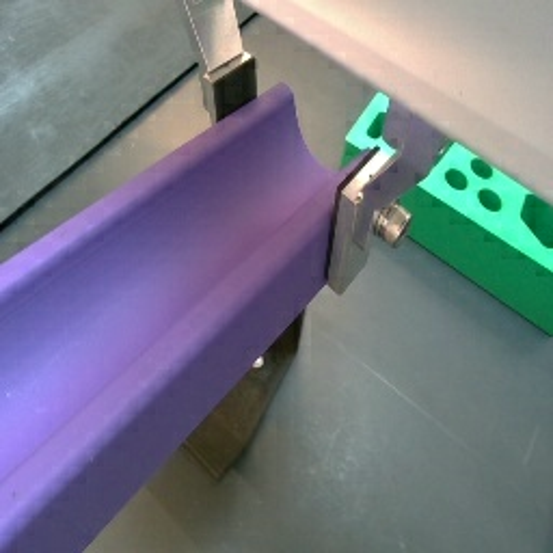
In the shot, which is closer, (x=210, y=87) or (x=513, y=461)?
(x=210, y=87)

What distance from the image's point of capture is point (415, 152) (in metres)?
0.103

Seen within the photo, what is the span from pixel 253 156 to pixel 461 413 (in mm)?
236

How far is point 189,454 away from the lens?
0.250 metres

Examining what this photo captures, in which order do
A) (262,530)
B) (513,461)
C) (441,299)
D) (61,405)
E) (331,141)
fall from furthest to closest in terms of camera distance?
(331,141) > (441,299) > (513,461) > (262,530) > (61,405)

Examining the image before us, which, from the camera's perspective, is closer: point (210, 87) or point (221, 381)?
point (221, 381)

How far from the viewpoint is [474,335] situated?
0.986 ft

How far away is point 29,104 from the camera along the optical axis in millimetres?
343

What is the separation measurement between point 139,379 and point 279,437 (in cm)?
18.7

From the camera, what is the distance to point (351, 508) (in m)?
0.239

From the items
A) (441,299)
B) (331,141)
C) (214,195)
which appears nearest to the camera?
(214,195)

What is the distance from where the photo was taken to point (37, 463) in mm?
80

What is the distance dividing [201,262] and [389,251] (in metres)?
0.255

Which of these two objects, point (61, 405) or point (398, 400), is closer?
point (61, 405)

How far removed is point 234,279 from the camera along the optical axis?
10.6 centimetres

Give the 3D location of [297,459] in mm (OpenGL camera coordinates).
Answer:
(20, -103, -252)

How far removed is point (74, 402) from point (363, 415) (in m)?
0.219

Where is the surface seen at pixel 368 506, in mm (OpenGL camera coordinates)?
(70, -124, -240)

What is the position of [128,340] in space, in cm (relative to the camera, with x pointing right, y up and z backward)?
(-4.8, -1.6, -11.3)

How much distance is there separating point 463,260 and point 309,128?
20.8 cm

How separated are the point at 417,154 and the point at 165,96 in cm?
40.2

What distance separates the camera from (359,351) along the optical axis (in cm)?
29.1

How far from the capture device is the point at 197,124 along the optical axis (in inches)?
16.11
